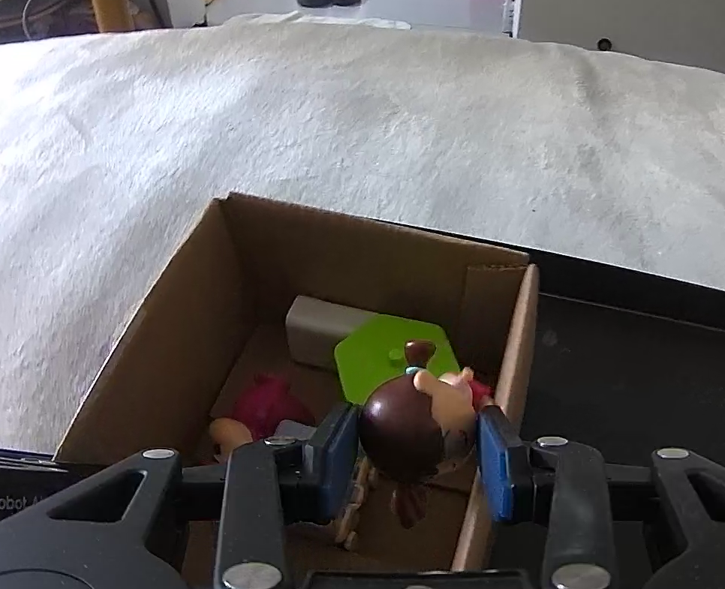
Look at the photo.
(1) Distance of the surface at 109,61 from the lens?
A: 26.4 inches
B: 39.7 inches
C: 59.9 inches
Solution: A
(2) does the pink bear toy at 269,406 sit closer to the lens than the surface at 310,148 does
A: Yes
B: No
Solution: A
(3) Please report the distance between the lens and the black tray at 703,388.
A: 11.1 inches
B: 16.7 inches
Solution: A
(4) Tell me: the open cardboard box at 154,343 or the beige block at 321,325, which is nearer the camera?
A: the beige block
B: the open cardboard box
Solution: B
